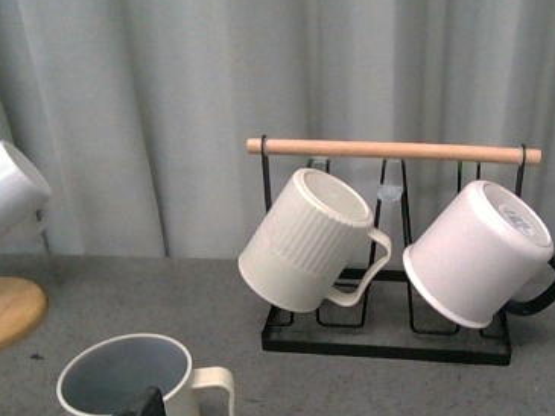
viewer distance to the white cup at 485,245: 452 mm
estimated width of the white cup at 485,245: 111 mm
